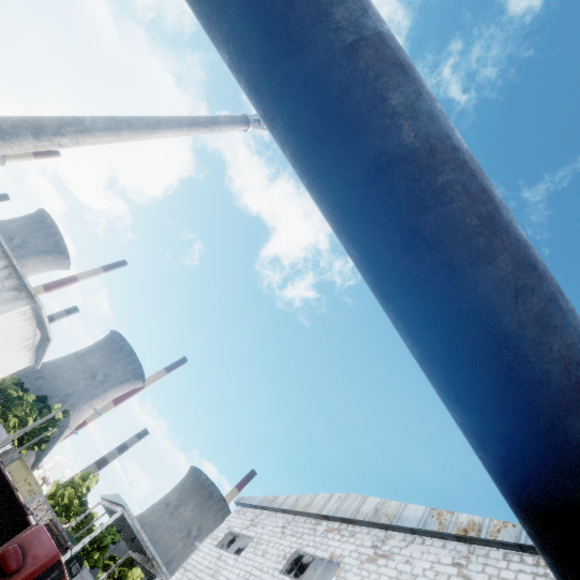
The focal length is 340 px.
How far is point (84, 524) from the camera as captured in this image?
51706 millimetres

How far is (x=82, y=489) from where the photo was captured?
58020 millimetres

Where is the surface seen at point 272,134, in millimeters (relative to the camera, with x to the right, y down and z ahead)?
(-67, -634, 1401)

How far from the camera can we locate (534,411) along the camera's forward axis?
109 cm

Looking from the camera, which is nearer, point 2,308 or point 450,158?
point 450,158

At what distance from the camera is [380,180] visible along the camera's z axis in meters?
1.13

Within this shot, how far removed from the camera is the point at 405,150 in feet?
3.64

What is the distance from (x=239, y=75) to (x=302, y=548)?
17.0m

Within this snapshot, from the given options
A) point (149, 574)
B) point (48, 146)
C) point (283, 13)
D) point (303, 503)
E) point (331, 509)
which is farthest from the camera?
point (149, 574)

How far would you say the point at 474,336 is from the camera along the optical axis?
1.12 meters

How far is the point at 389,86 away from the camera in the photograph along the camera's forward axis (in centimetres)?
112

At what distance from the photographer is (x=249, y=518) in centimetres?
1882

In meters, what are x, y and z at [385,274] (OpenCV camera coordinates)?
(0.35, -0.06, 1.24)

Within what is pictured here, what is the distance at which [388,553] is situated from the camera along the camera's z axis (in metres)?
11.2

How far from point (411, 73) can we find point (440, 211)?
50 cm

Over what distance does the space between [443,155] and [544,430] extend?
946 millimetres

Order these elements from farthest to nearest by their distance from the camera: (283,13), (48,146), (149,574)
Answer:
(149,574), (48,146), (283,13)

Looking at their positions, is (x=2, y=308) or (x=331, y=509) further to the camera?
(x=2, y=308)

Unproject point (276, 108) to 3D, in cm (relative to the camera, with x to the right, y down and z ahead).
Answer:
(-5, -68, 128)

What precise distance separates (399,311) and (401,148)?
0.56 m

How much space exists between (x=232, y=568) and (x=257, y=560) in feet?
5.06

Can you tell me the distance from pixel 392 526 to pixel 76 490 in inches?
2538
